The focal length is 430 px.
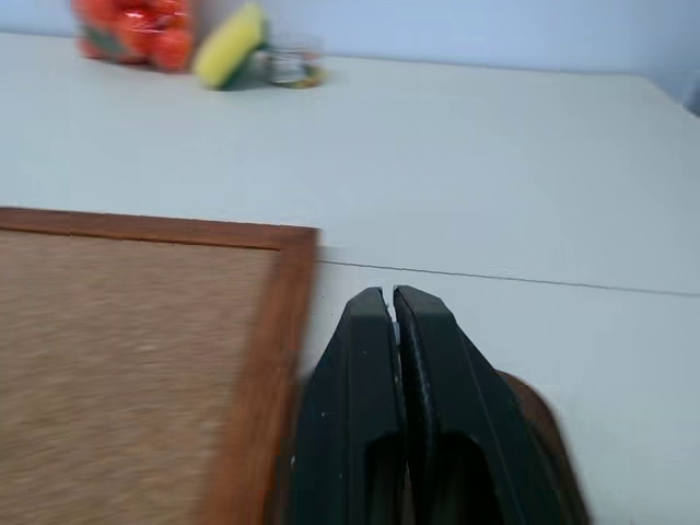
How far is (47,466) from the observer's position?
123 millimetres

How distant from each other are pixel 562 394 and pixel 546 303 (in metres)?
0.054

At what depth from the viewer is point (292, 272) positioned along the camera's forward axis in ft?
0.619

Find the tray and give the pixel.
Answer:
(537, 421)

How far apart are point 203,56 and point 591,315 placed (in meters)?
0.387

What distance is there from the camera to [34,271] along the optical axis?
0.186m

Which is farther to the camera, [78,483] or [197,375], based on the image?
[197,375]

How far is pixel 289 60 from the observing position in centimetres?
41.4

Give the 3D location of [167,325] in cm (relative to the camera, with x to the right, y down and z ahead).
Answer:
(-6.6, 2.4, 16.6)

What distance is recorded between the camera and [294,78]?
0.422 m

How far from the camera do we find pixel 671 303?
20.5 centimetres

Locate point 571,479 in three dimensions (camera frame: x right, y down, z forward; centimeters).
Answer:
(6.7, 6.3, 12.3)

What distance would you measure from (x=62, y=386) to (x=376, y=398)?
130 mm

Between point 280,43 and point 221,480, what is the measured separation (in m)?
0.403

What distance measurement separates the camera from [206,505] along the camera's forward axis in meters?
0.115

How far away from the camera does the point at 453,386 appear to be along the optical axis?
6.4cm

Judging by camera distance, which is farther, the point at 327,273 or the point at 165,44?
the point at 165,44

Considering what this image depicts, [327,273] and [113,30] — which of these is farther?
[113,30]
